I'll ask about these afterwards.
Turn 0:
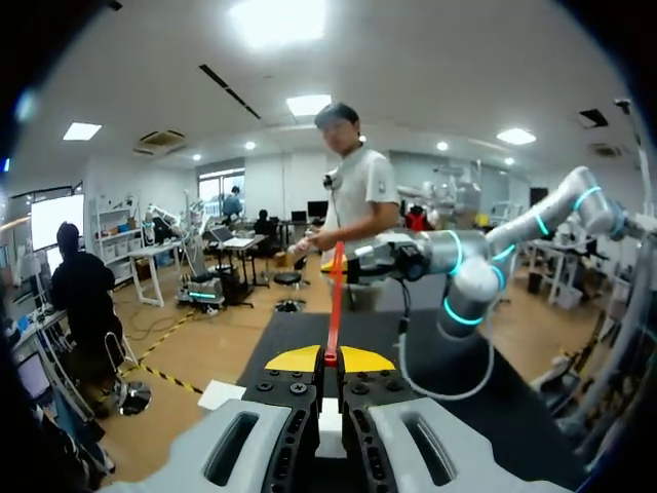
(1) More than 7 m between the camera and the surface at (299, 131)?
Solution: No
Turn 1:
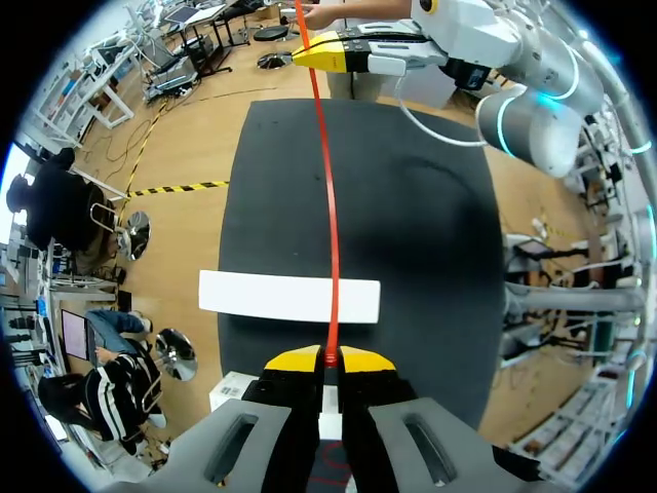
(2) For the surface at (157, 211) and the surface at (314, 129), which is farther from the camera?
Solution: surface at (157, 211)
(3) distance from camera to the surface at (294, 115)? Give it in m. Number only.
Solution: 0.46
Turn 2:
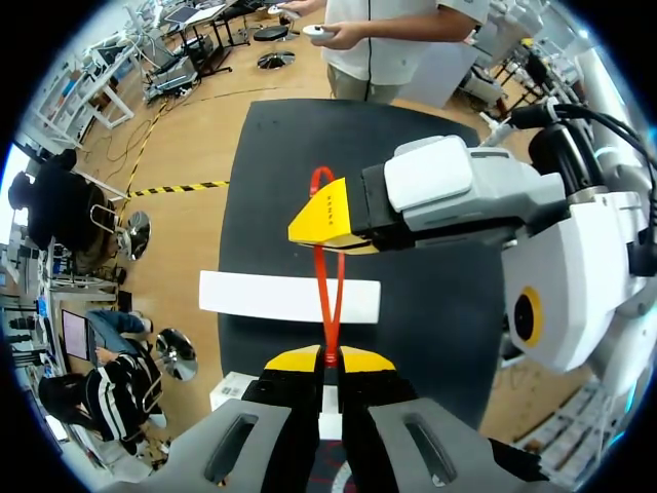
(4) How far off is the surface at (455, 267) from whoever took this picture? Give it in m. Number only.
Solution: 0.44
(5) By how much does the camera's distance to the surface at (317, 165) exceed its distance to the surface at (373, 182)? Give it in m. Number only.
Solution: 0.36
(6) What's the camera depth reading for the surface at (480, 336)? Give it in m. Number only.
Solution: 0.42
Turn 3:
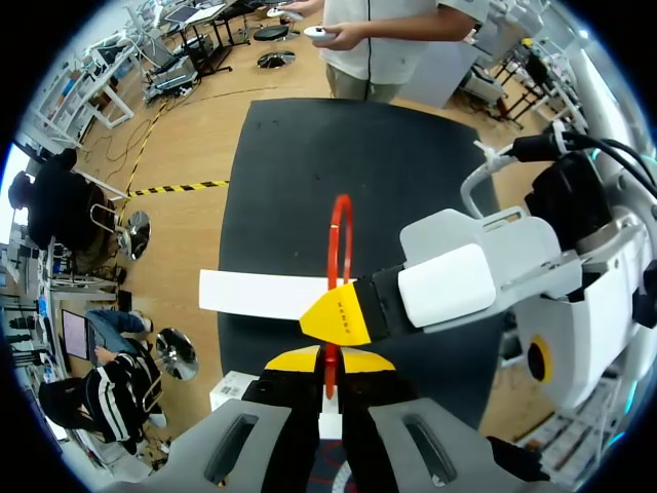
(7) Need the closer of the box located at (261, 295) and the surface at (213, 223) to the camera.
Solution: box located at (261, 295)
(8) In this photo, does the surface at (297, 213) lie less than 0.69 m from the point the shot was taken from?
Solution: Yes
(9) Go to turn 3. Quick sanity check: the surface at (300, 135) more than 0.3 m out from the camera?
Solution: Yes
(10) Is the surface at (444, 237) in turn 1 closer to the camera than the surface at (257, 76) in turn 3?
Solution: Yes
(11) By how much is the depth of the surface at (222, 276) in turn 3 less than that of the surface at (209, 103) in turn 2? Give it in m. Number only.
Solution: 1.01
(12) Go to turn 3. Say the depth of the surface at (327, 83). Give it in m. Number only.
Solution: 1.36
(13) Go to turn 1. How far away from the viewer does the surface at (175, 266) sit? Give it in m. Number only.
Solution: 1.13
